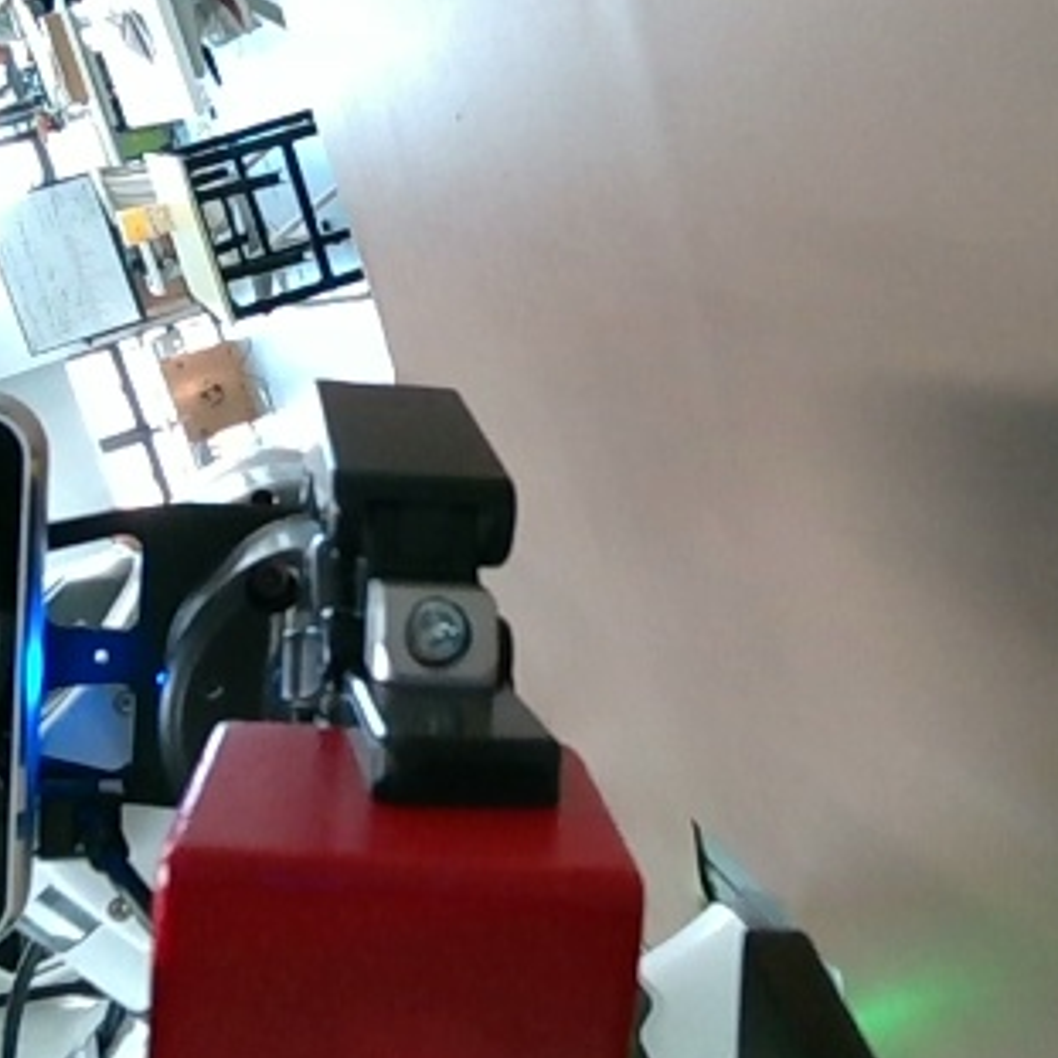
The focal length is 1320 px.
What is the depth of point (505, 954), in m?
0.17
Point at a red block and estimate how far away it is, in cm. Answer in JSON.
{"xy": [392, 984], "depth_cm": 17.0}
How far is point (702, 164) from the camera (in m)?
0.60
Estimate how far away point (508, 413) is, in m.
1.04
